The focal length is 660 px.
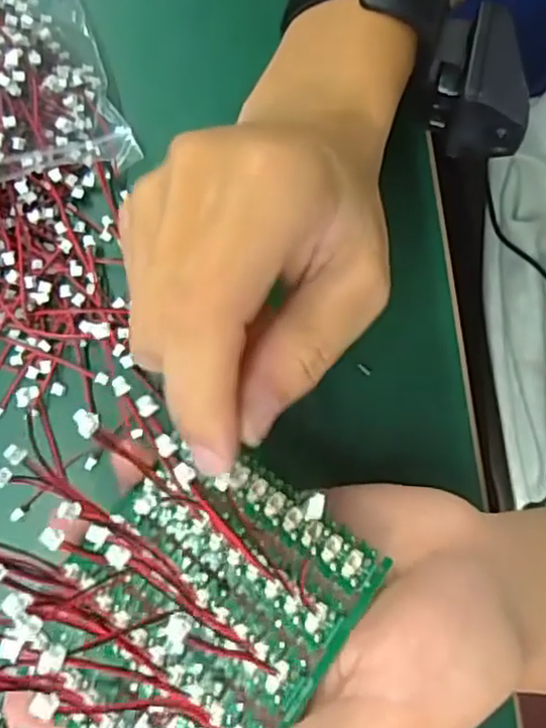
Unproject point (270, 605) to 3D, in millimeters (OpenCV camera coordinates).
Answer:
(0, 68, 212)

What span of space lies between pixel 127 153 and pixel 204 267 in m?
0.151

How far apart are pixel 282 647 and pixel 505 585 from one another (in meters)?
0.070

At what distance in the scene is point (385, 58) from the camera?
0.210m

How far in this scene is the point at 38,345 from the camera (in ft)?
0.885

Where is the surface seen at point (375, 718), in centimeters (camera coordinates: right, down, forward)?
(2.7, 8.6, 18.5)

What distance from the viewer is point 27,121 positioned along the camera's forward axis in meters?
0.260

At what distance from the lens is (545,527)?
0.856 feet

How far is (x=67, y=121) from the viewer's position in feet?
0.860

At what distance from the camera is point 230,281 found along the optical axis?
0.147 meters

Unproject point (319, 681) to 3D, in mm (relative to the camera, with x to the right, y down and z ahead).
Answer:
(14, 83, 200)

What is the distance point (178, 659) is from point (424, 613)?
7.0 cm

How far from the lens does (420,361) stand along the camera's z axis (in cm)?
27.7

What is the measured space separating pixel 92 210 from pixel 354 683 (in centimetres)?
20.3

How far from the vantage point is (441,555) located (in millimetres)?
219

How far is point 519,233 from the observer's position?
395mm
